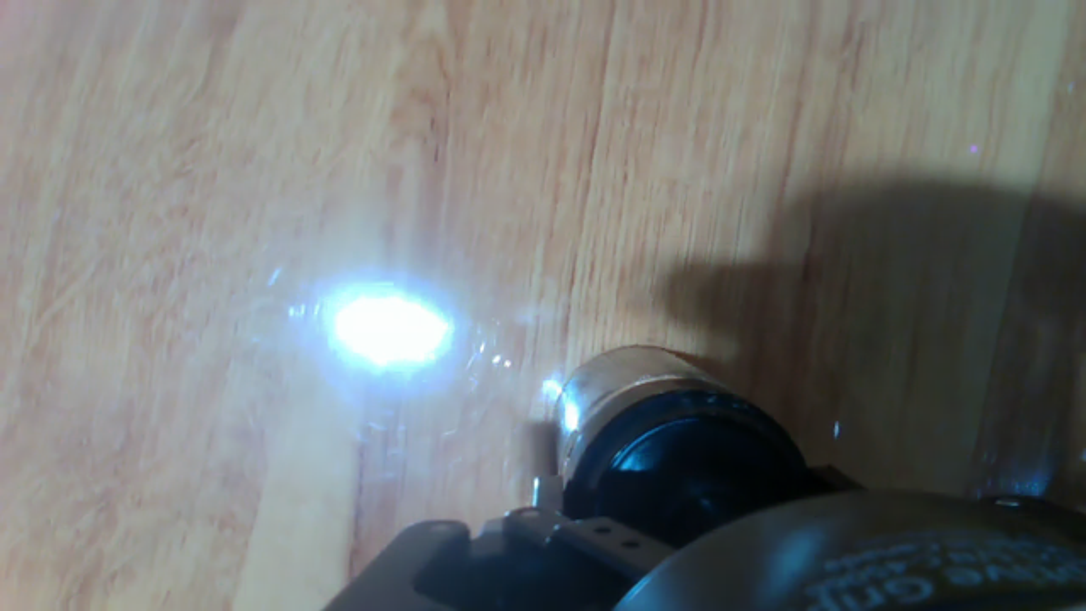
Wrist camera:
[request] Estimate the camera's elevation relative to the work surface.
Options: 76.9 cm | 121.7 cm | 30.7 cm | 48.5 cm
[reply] 30.7 cm
